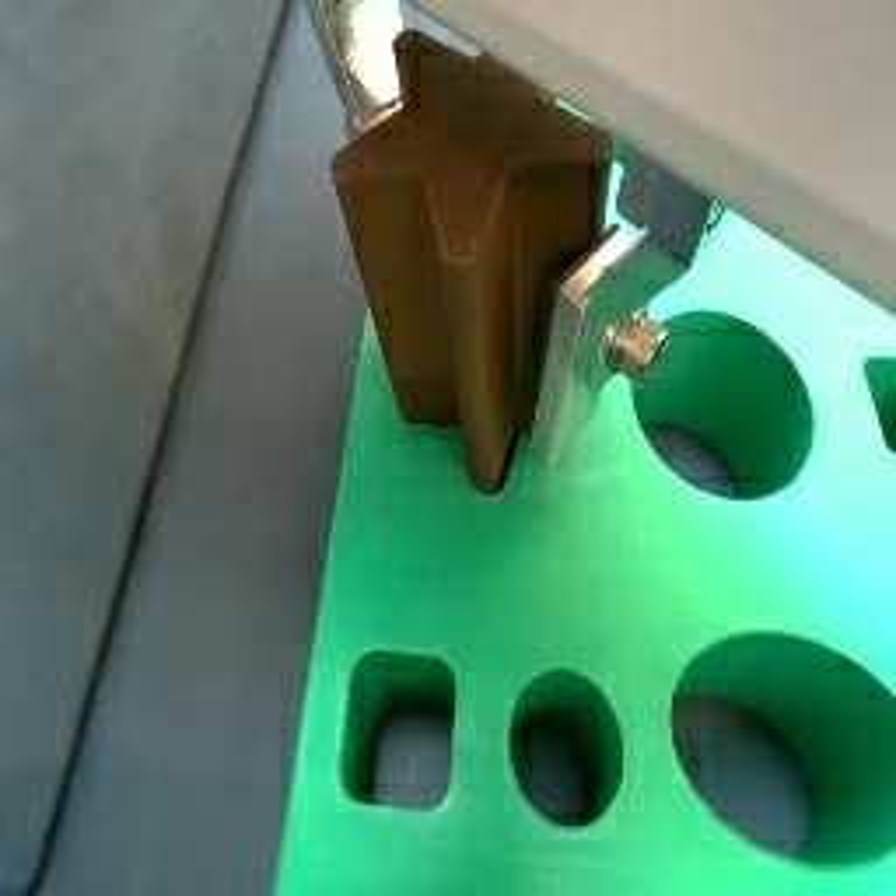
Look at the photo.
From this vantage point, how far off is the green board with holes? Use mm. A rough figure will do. 136 mm.
